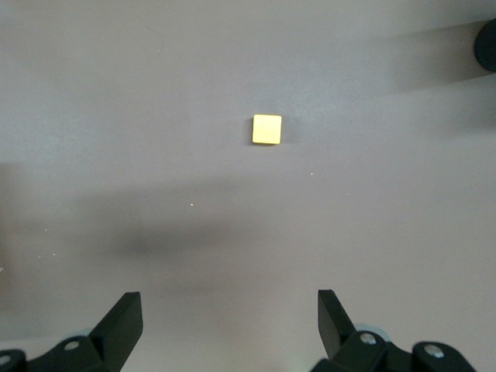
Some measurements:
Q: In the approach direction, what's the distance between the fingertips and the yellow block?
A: Only counting the approach direction, the yellow block is forward of the fingertip plane by 39.9 centimeters.
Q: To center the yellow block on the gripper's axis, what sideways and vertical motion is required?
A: Lining up the fingers on the yellow block means moving them 4.7 centimeters right and 12.6 centimeters up.
